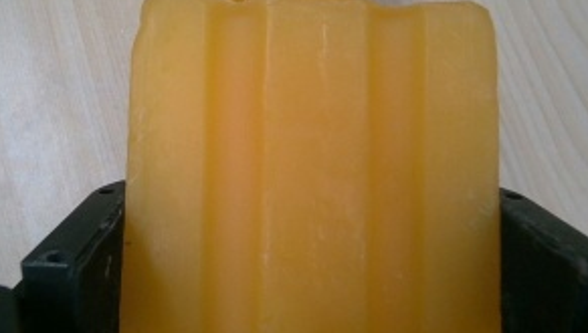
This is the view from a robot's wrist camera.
Q: the camera and the spot at pixel 11,196 more than 10 centimetres apart?
A: Yes.
Q: the camera and the spot at pixel 336,9 more than 6 centimetres apart?
A: Yes.
Q: the camera and the spot at pixel 492,176 more than 4 centimetres apart?
A: Yes.
Q: the camera and the spot at pixel 65,13 more than 40 centimetres apart?
A: No.
Q: the camera and the spot at pixel 180,114 more than 10 centimetres apart?
A: No.
Q: the camera and the spot at pixel 437,188 more than 6 centimetres apart?
A: Yes.
